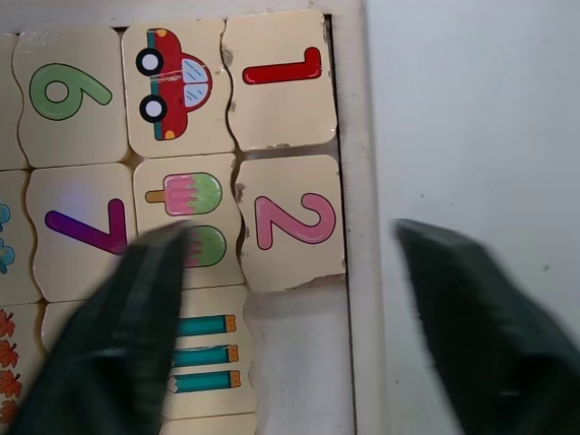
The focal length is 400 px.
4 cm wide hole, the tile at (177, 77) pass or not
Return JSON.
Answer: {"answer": true}
